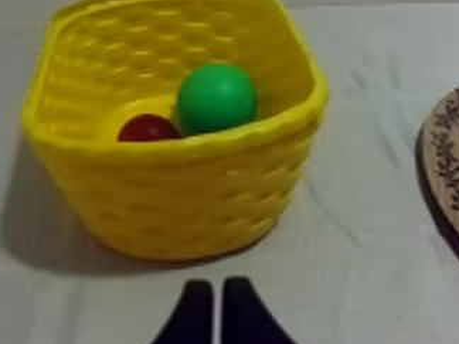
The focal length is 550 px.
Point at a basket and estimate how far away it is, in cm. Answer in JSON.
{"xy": [174, 155], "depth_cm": 28.2}
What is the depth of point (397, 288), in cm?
32.0
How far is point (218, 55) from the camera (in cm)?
47.0
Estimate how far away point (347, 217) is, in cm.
37.4
